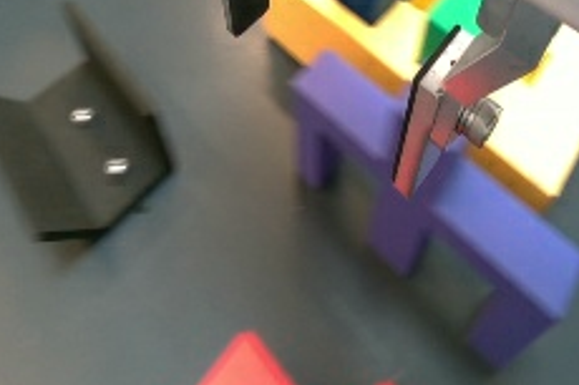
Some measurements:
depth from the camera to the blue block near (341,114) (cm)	21.7
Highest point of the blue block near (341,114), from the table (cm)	8.9
